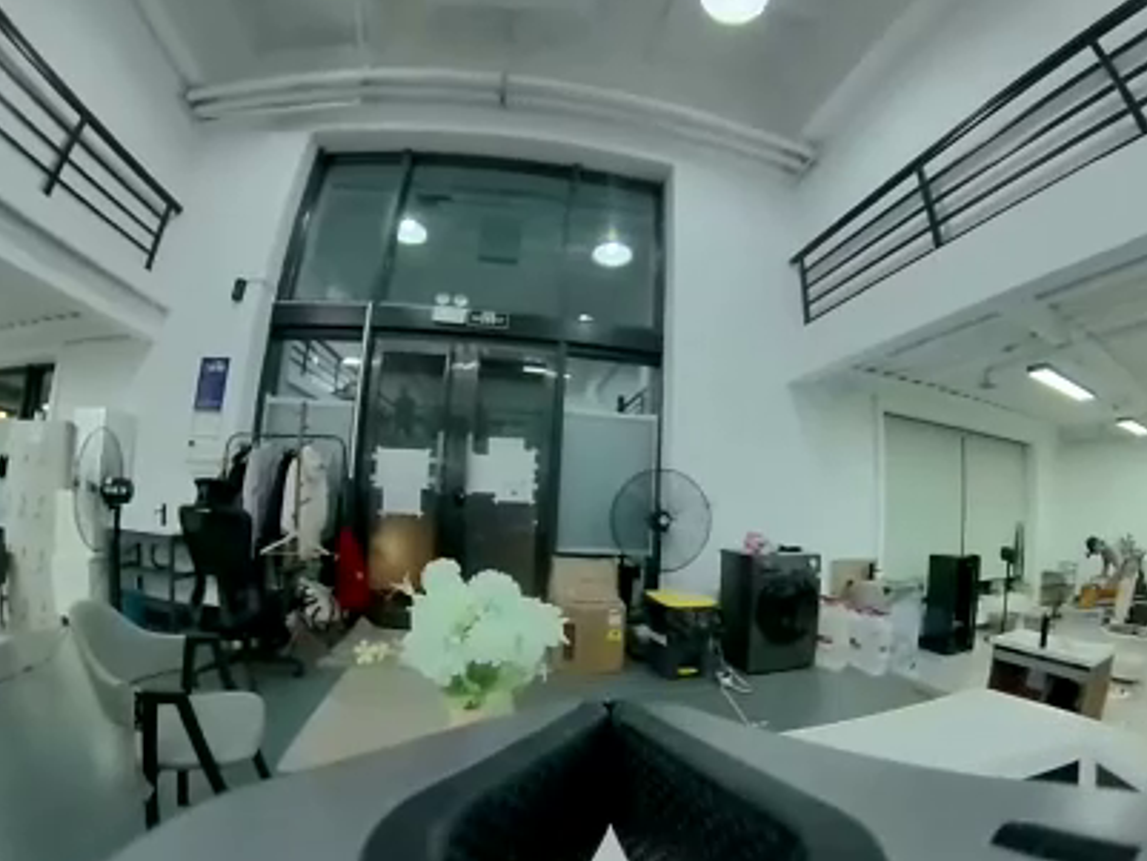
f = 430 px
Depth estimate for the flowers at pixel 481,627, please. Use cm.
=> 38.2 centimetres
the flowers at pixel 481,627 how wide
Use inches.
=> 5.8 inches
